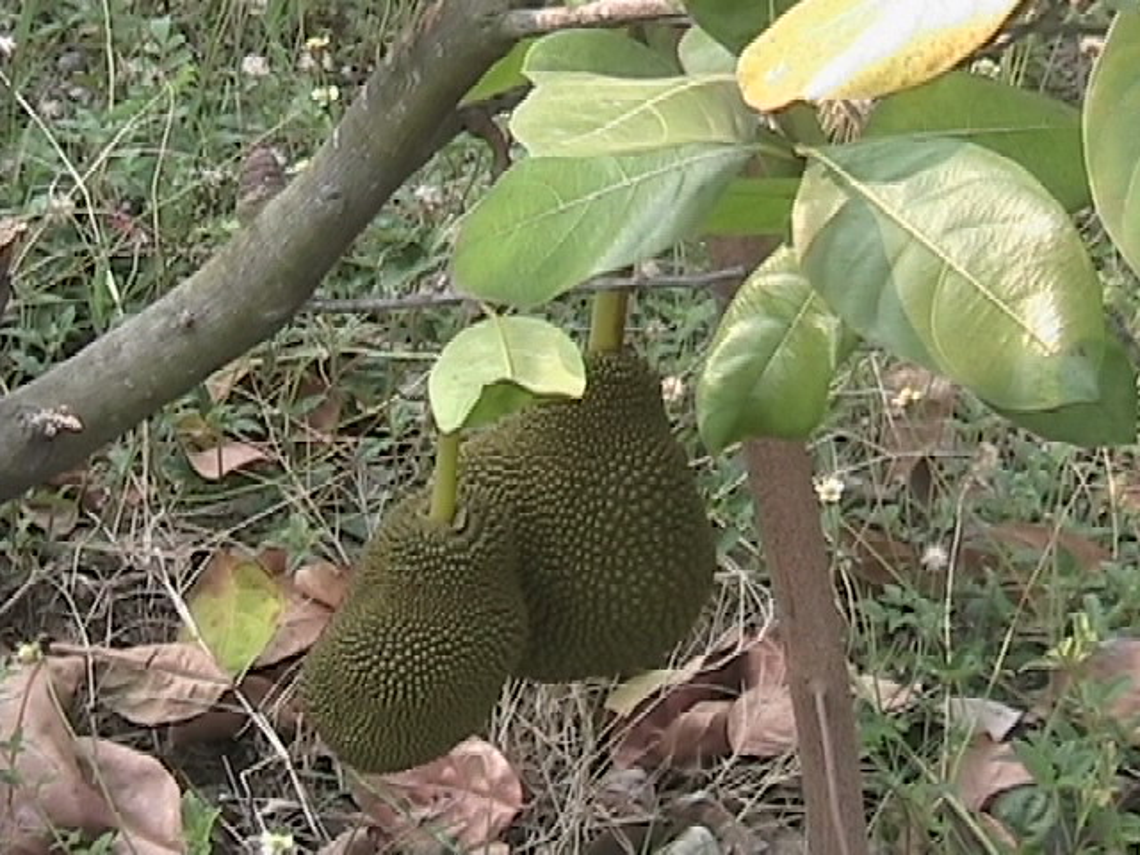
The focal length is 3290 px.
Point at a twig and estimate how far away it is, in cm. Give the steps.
Location: (458, 300)
Edges: (305, 307), (747, 271)
Size in pixels = √((747 − 305)² + (307 − 271)²) = 443 px
True size ≈ 28.9 cm
Depth = focal length × true size ÷ size in pixels = 3290 × 28.9 ÷ 443 = 214.6 cm
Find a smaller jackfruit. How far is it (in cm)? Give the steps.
Location: (419, 636)
Edges: (355, 765), (487, 501)
Size in pixels = √((487 − 355)² + (765 − 501)²) = 295 px
True size ≈ 20.0 cm
Depth = focal length × true size ÷ size in pixels = 3290 × 20.0 ÷ 295 = 223.1 cm
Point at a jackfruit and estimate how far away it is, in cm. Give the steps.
Location: (601, 524)
Edges: (586, 357), (618, 674)
Size in pixels = √((618 − 586)² + (674 − 357)²) = 319 px
True size ≈ 21.1 cm
Depth = focal length × true size ÷ size in pixels = 3290 × 21.1 ÷ 319 = 217.6 cm
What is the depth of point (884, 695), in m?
3.06
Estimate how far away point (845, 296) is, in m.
1.46
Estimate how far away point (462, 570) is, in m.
2.14
